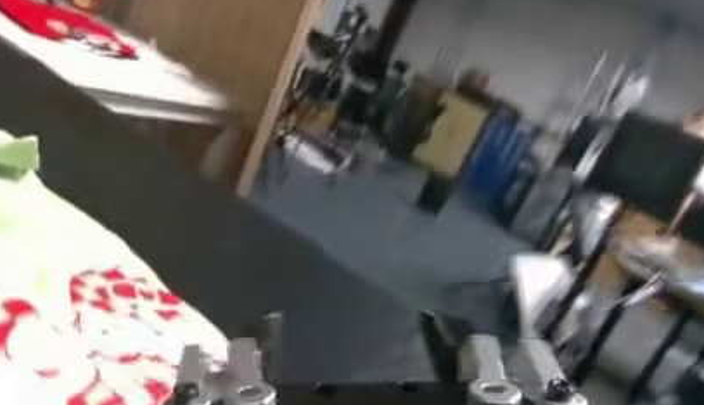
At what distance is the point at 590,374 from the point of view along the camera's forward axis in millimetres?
2086

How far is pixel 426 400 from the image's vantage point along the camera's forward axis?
168mm

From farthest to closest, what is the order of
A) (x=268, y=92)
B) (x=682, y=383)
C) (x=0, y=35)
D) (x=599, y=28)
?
1. (x=599, y=28)
2. (x=682, y=383)
3. (x=268, y=92)
4. (x=0, y=35)

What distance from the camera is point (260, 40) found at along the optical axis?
151.6 cm

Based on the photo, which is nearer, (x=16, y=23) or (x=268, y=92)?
(x=16, y=23)

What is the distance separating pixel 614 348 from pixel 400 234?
1092 millimetres

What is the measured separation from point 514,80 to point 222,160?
507.9 centimetres

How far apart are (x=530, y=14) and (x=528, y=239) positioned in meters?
3.088

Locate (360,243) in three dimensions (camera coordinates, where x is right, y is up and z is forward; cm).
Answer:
(3.6, -18.8, 266.7)

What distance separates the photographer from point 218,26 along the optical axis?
1524 mm

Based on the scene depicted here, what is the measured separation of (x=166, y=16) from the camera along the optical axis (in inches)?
60.58

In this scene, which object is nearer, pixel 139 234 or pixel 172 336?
pixel 172 336

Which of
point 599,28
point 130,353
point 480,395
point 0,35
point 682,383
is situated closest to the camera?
point 480,395

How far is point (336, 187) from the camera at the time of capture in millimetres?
3326

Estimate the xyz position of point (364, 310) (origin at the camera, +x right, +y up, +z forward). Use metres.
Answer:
(0.008, -0.076, 0.403)

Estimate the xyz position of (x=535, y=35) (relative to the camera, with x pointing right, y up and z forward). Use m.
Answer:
(1.816, 1.661, 5.716)

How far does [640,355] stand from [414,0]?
4.526 metres

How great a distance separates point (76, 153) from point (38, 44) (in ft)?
1.625

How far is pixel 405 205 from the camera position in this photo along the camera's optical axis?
11.182 feet

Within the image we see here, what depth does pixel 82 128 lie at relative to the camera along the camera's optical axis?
57.3cm

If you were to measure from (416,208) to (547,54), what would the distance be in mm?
3130

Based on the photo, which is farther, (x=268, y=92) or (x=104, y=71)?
(x=268, y=92)

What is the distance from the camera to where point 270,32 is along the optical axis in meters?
1.505
